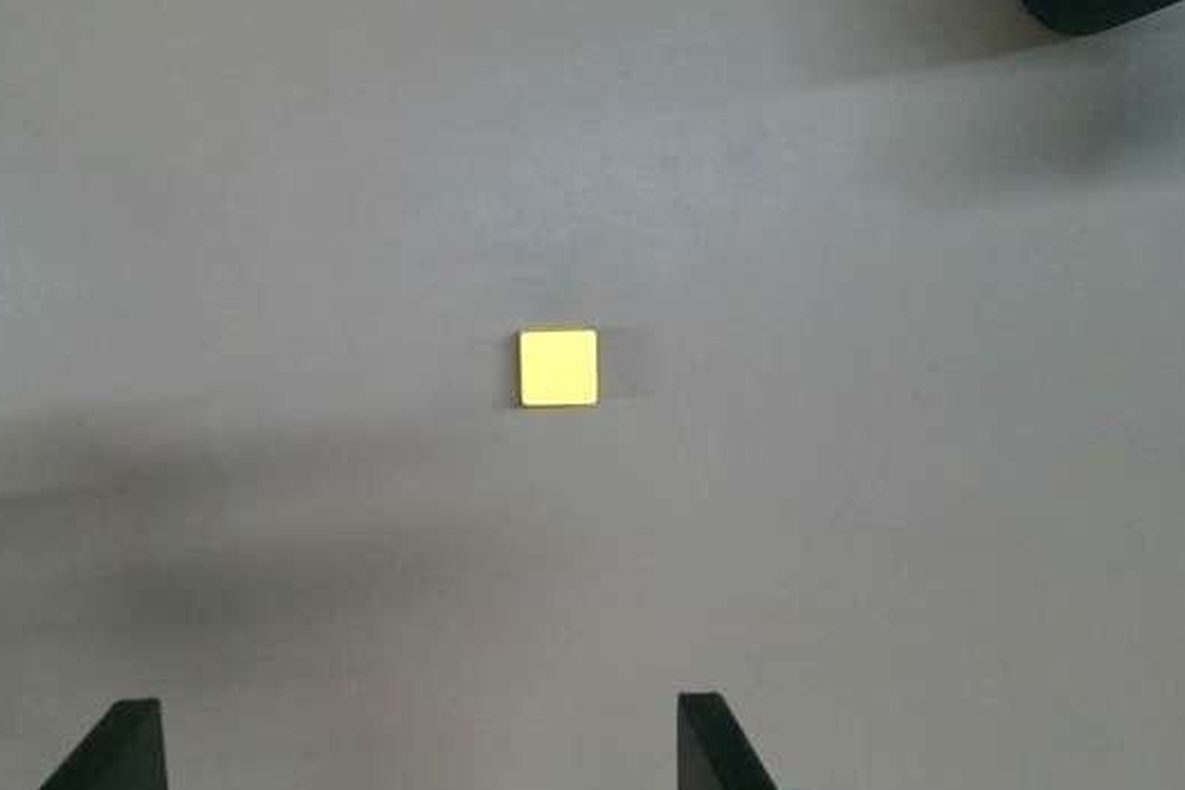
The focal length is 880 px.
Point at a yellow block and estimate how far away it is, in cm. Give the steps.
Location: (556, 357)
Edges: (520, 366), (597, 366)
Size in the image = 597 - 520 = 77 px
Real size ≈ 5.3 cm
Depth = focal length · real size / size in the image = 880 · 5.3 / 77 = 60.6 cm
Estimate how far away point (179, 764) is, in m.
0.675
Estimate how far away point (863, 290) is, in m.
0.625
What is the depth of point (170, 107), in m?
0.616
